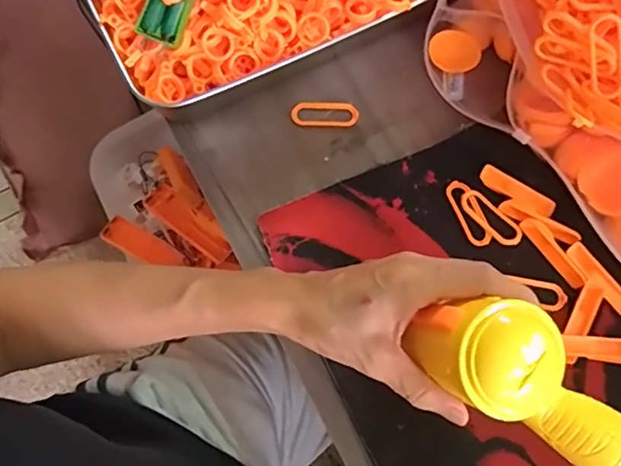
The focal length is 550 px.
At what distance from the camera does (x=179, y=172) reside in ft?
2.137

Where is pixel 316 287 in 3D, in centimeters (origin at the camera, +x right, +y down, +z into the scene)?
(0.4, 3.3, 33.2)

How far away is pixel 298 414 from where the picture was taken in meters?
0.526

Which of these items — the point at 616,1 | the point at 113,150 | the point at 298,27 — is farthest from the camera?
the point at 113,150

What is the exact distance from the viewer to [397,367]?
310mm

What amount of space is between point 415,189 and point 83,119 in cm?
65.4

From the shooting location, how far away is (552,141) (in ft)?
1.394

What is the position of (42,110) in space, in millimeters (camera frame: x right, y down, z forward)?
(-419, -193, 865)

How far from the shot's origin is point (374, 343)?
1.022ft

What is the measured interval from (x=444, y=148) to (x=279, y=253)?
159 mm

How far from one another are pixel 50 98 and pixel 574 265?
2.565 ft

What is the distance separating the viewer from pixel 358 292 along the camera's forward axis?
31.5 cm

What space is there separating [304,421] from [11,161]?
26.84 inches

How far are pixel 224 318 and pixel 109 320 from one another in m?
0.071

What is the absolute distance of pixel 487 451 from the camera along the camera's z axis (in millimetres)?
381

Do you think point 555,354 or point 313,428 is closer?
point 555,354

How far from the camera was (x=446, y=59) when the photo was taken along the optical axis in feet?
1.534

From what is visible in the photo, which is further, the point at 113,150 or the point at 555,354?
the point at 113,150

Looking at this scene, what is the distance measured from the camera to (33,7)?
75.2cm

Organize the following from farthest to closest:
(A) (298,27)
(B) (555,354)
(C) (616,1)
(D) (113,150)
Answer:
(D) (113,150) → (A) (298,27) → (C) (616,1) → (B) (555,354)

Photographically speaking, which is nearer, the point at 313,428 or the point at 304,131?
the point at 304,131

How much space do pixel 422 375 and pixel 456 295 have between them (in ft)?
0.160

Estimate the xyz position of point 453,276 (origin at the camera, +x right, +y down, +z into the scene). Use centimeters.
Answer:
(7.8, 2.3, 29.9)
